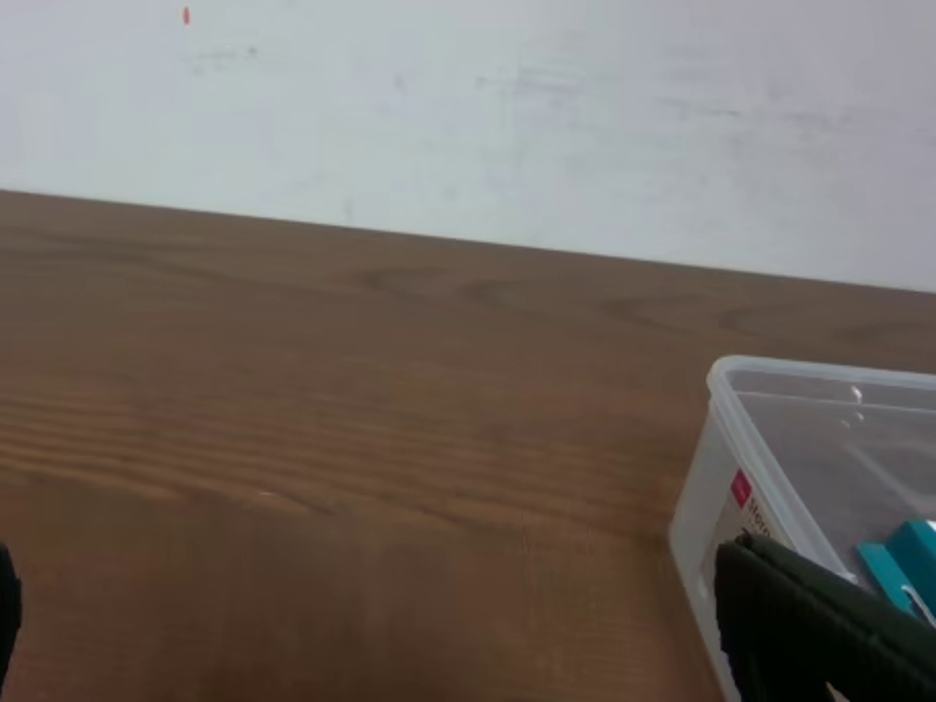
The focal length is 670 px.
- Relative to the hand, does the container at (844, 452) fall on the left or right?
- Right.
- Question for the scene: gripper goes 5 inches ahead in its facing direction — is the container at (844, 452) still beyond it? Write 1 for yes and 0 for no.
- 1
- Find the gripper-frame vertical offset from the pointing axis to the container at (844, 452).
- Down by 4.6 inches.
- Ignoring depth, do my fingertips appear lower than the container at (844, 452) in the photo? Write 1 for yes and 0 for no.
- 1.
